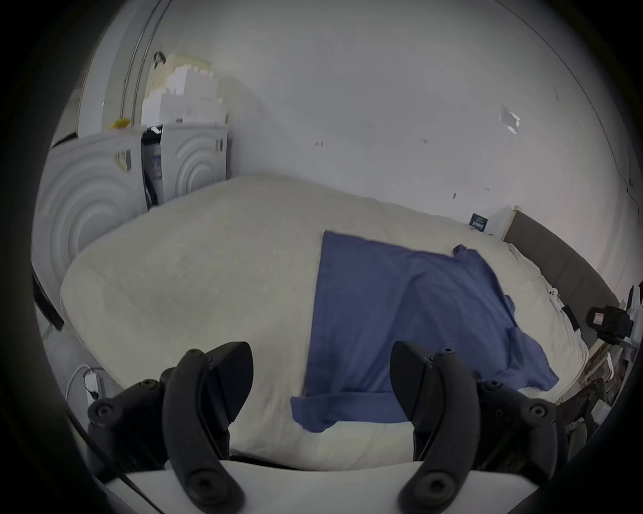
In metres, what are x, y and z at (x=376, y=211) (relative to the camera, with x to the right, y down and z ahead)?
(0.252, -0.213, 0.840)

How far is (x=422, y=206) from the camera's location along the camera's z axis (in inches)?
45.89

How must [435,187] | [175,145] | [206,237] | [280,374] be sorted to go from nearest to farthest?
[280,374], [206,237], [175,145], [435,187]

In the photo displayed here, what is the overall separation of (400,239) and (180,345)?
0.641 metres

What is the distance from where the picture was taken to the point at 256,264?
37.1cm

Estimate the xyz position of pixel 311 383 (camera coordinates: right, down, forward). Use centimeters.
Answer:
(-1.3, 15.6, 20.2)

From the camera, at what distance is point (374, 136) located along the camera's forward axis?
98.7cm

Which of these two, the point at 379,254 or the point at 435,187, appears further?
the point at 435,187

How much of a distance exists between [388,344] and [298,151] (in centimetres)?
119.6

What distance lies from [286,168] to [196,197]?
2.284 feet

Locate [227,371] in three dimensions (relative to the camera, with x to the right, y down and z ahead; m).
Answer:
(-0.044, 0.053, 0.071)

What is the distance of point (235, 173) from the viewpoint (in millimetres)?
1210

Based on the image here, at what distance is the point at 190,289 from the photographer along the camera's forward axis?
0.281 meters

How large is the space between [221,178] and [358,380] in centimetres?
129.9

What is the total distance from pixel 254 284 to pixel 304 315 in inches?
4.26

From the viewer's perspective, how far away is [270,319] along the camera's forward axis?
0.274 m

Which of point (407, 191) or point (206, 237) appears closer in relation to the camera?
point (206, 237)

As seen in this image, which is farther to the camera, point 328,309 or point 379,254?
point 379,254

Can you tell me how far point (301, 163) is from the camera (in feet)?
3.730

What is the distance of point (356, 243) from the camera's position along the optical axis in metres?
0.512

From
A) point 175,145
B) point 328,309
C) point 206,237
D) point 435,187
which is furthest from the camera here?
point 435,187

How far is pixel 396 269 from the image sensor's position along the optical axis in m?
0.435

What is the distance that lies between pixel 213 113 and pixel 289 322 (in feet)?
4.108
